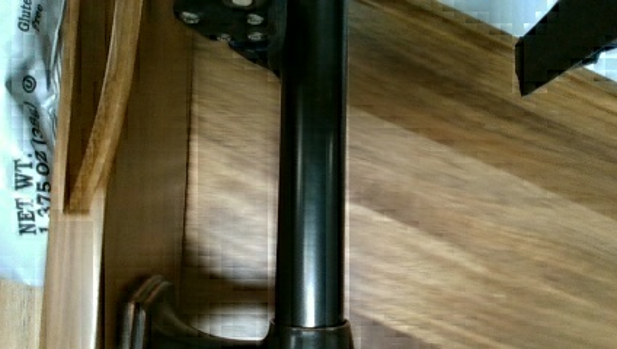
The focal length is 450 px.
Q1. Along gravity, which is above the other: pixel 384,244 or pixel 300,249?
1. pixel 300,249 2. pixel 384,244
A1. 1.

